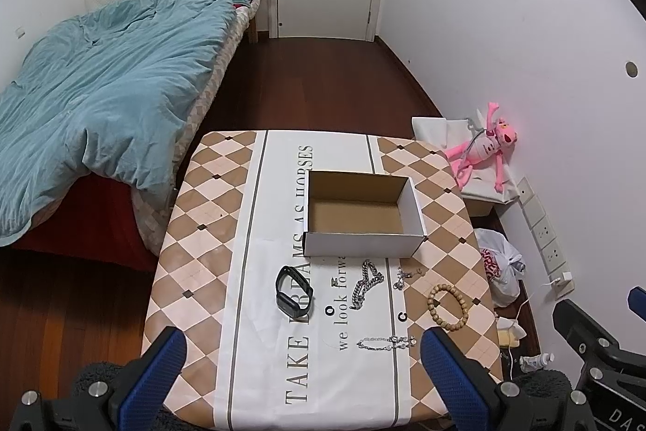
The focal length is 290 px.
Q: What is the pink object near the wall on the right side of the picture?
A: It is a pink plush toy with long limbs.
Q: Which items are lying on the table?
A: An open box, a black wristband, a beaded bracelet, silver chains and small rings or earrings.
Q: Where along the depth axis is the table near (x=202, y=255), counting from the camera? [millimeters] Just the number.
A: 447
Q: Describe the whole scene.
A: A table with a checkered and printed cover stands in a bedroom with a dark wooden floor, holding an open box and several pieces of jewelry. A bed with a rumpled blue-green cover is on the left, and a white wall with power sockets is on the right. Parts of black and blue grippers show at the bottom of the picture.
Q: Do you know how wide the cardboard box near (x=362, y=251) is? [millimeters] Just the number.
A: 193
